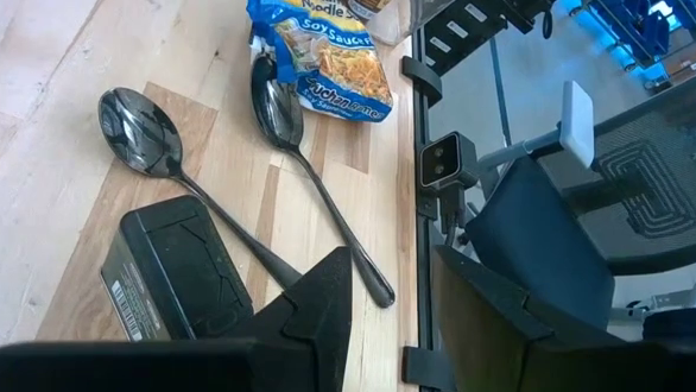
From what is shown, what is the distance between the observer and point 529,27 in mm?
684

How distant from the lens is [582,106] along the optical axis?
35.72 inches

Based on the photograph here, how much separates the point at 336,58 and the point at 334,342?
10.42 inches

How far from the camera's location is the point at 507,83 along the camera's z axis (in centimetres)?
266.9

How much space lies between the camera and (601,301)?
1.109m

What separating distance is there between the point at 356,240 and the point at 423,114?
0.186 m

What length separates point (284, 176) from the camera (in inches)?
11.24

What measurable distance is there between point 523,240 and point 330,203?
34.01 inches

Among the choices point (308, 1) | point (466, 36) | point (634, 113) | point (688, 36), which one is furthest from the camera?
point (688, 36)

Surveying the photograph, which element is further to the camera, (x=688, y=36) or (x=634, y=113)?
(x=688, y=36)

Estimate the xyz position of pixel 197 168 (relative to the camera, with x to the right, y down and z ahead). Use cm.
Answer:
(-9.6, -1.8, 25.1)

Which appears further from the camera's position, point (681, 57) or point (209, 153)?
point (681, 57)

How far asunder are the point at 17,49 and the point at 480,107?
7.746ft

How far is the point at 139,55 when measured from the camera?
0.258m

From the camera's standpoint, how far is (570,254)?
1114mm

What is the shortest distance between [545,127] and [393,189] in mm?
2828

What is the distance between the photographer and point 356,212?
0.312 meters

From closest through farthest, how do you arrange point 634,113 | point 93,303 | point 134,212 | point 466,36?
point 134,212, point 93,303, point 466,36, point 634,113

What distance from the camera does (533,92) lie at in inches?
113.17

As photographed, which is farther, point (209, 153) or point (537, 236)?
point (537, 236)

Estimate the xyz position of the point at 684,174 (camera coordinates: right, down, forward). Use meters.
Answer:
(0.884, -0.058, 0.965)

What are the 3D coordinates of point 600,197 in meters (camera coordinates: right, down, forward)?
(0.780, 0.006, 1.150)

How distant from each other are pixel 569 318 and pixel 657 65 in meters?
5.595
